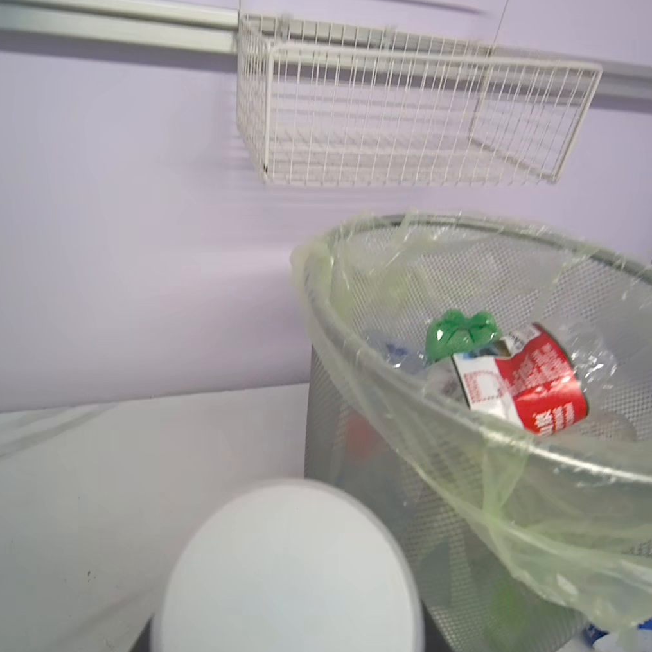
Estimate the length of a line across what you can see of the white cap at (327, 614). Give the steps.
True size ≈ 4.1 cm
Endpoints: (157, 614), (421, 614)
Size in pixels = 421 - 157 = 264 px
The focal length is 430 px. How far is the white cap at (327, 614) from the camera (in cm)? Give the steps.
Depth = focal length * true size / size in pixels = 430 * 4.1 / 264 = 6.7 cm
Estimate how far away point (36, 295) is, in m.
0.492
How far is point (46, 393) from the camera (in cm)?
56.2
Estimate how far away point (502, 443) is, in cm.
15.8
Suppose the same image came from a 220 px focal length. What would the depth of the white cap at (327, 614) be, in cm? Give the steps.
Depth = focal length * true size / size in pixels = 220 * 4.1 / 264 = 3.4 cm
